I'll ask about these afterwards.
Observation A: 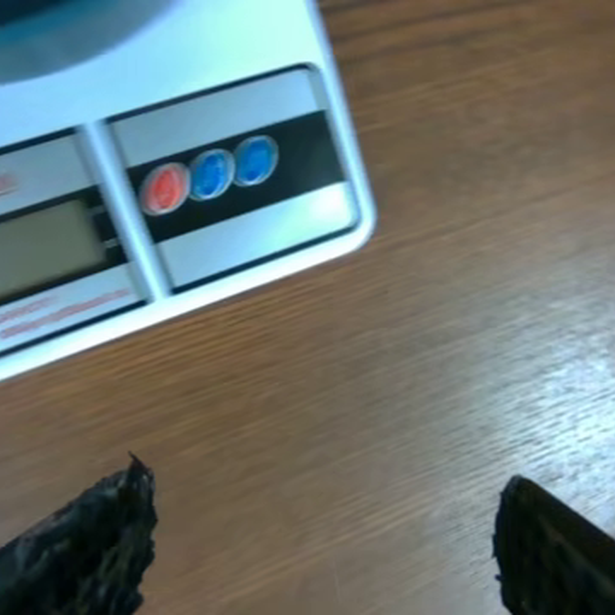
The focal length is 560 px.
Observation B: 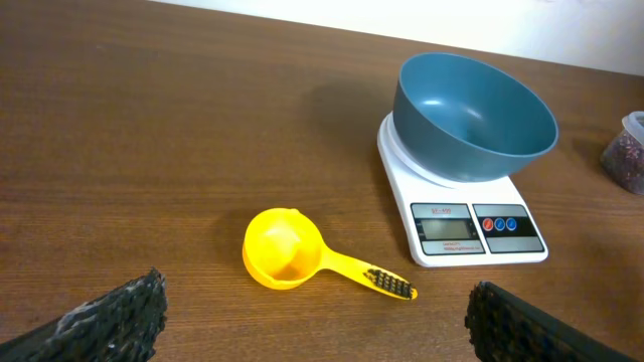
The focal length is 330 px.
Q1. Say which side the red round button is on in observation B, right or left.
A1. Right

